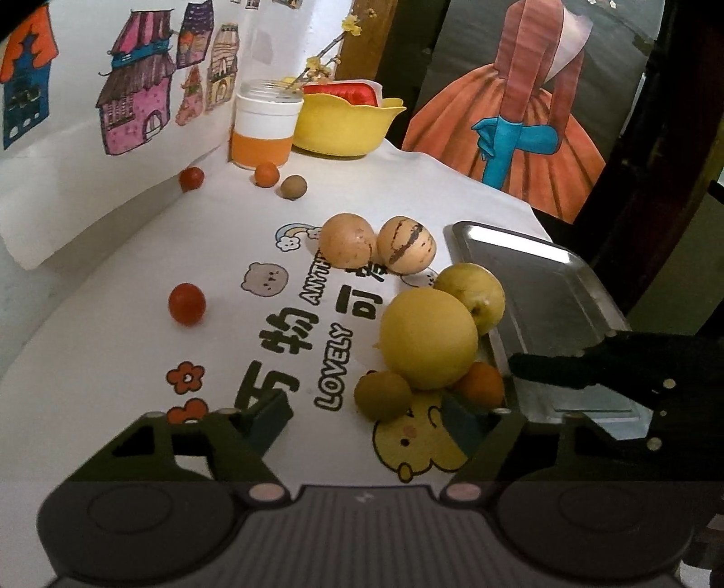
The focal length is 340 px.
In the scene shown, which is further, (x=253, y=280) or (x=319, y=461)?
(x=253, y=280)

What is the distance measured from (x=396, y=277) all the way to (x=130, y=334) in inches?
8.23

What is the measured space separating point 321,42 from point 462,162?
50.1 cm

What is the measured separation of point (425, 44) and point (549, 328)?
2.439 feet

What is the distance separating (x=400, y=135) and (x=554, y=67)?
0.482 m

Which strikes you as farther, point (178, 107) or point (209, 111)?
point (209, 111)

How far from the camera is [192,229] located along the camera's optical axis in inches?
10.24

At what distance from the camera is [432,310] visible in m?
0.179

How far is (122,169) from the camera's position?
0.605 ft

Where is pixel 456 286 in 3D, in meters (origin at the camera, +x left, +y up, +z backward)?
(-0.060, 0.018, -0.215)

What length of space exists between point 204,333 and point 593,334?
0.355 meters

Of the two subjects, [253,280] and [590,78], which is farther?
[590,78]

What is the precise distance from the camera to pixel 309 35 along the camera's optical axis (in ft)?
1.511

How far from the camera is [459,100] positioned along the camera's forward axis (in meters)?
0.705

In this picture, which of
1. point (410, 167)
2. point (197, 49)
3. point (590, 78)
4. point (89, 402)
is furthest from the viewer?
point (590, 78)

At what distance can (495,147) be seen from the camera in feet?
2.560

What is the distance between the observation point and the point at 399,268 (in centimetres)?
27.0

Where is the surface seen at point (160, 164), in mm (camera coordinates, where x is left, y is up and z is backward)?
(175, 128, -228)

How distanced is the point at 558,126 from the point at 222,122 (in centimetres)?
84.9

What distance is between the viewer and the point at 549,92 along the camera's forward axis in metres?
0.644

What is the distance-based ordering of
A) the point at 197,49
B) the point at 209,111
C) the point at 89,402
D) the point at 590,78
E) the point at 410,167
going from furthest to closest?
the point at 590,78 > the point at 410,167 > the point at 209,111 > the point at 197,49 > the point at 89,402

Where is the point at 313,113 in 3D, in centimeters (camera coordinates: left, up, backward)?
(6.8, 26.8, -38.7)

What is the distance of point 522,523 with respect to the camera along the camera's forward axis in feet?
0.147
